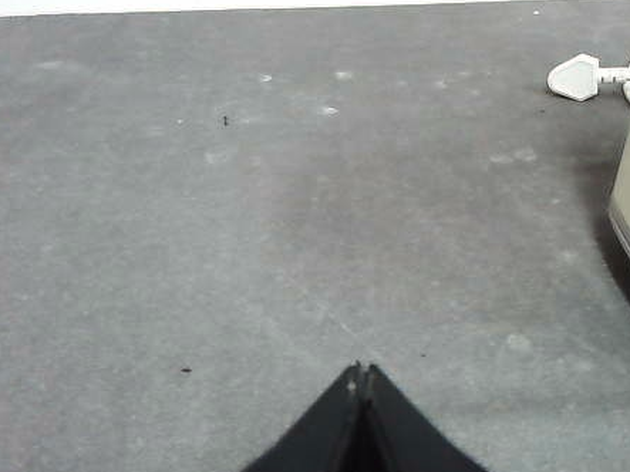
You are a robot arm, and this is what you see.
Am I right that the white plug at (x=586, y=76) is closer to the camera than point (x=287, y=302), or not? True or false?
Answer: False.
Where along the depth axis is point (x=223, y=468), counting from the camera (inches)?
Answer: Around 9.2 inches.
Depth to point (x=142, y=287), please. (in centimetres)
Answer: Around 32.1 centimetres.
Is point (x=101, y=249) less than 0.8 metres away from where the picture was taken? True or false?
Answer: True.
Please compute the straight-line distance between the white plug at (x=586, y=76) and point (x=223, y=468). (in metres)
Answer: Around 0.402 metres.
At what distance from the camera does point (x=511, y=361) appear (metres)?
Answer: Around 0.269 metres.
